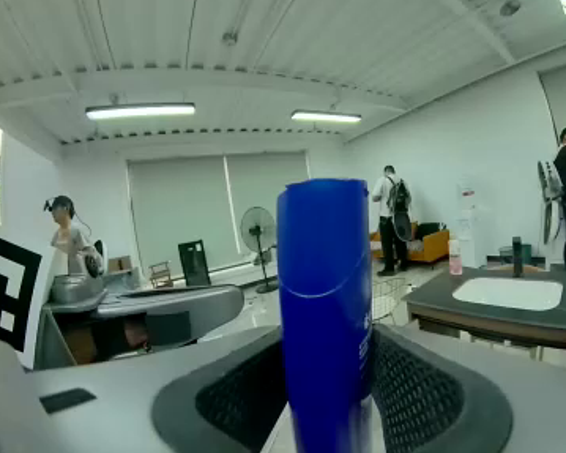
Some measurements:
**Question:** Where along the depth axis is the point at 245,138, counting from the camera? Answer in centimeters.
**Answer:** 439.5

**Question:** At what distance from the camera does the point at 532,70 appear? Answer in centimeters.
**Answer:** 153.3

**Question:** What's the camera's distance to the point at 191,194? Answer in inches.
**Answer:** 165.6

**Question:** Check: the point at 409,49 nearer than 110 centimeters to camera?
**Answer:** no

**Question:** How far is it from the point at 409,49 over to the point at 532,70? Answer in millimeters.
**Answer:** 1679

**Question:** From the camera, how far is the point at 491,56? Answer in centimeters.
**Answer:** 185.2

